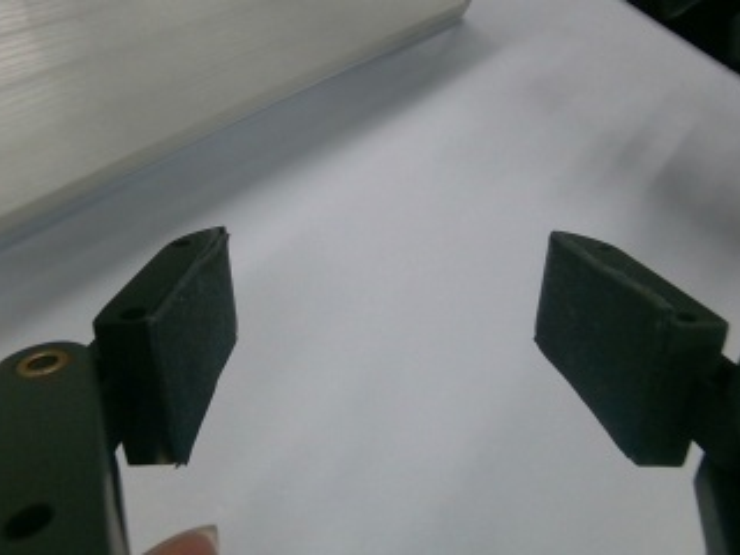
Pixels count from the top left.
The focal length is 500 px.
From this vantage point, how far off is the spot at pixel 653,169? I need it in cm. 36.4 cm
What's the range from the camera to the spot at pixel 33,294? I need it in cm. 20.1 cm
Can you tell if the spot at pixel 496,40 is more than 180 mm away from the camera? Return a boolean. true
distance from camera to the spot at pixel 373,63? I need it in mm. 342 mm
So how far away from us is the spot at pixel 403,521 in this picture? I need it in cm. 19.6 cm
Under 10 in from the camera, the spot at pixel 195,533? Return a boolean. true
